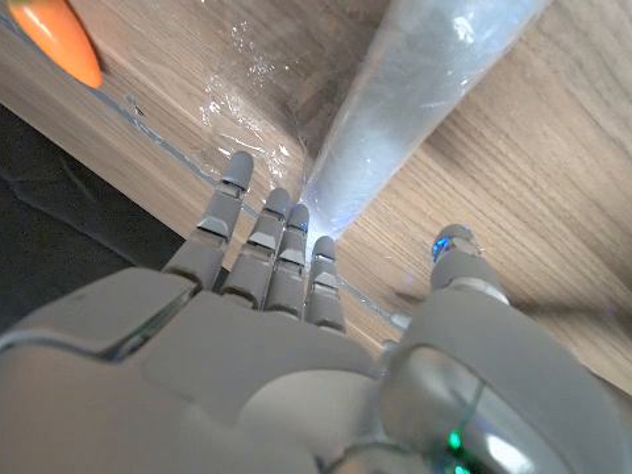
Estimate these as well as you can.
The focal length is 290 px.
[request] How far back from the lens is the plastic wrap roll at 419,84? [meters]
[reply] 0.113
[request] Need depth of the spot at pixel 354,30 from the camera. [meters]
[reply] 0.152
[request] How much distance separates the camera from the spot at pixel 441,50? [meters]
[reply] 0.101
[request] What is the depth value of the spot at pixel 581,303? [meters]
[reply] 0.208
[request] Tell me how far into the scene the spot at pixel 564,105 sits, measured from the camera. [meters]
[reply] 0.133
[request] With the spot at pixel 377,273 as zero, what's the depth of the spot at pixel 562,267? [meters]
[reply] -0.116
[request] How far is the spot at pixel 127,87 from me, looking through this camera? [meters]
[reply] 0.286
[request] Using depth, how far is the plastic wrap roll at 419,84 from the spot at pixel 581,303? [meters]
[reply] 0.201
